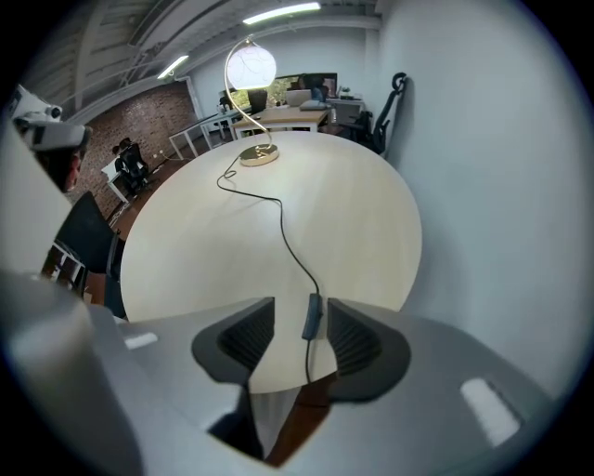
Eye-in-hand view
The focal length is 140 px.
1. Along the viewing direction, how far away is the point at (x=194, y=192)? Roughly is fine.
402 millimetres
2. Along the viewing direction, how far away is the point at (x=170, y=281)? Roughly is fine.
223 millimetres
3. Along the viewing direction, how far away is the point at (x=208, y=271)? Roughly is fine.
233 millimetres
4. Along the viewing direction, how far away is the point at (x=367, y=169)? Roughly is fine.
393 millimetres
5. Along the viewing direction, how far away is the point at (x=313, y=181)? Roughly is fine.
368 millimetres
6. Along the viewing direction, how far away is the point at (x=309, y=254)? Roughly is fine.
241 millimetres
